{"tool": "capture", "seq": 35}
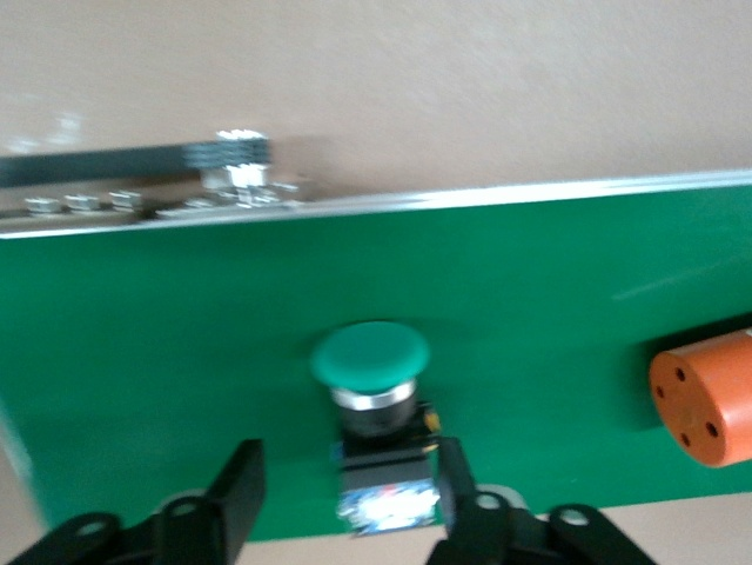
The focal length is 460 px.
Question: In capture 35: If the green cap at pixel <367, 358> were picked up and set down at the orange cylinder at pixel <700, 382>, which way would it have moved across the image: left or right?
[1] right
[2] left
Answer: [1] right

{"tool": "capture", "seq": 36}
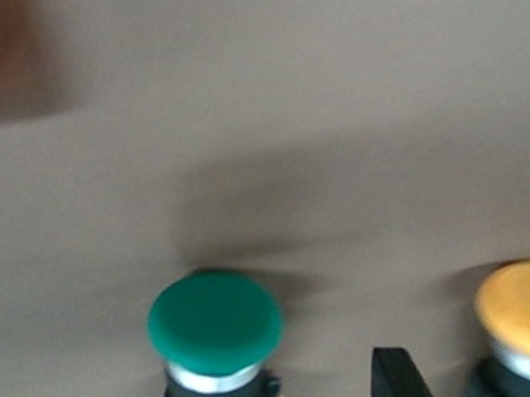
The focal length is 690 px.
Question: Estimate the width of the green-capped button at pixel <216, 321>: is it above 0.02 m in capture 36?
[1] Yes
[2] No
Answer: [1] Yes

